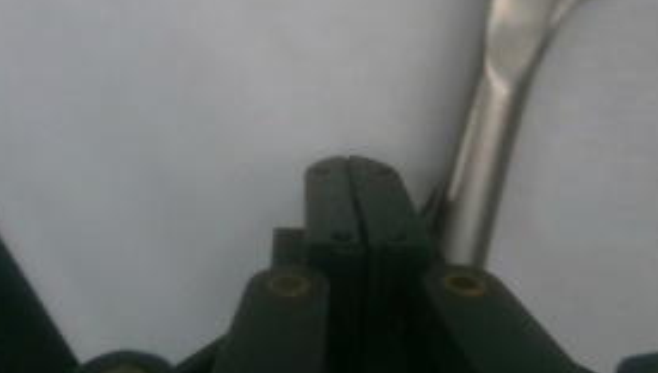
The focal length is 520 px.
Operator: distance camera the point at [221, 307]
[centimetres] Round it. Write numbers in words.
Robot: Twelve centimetres
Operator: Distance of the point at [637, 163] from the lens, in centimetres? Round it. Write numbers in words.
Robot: Eleven centimetres
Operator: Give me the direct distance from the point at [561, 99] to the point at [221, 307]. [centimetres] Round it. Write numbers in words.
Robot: Eight centimetres
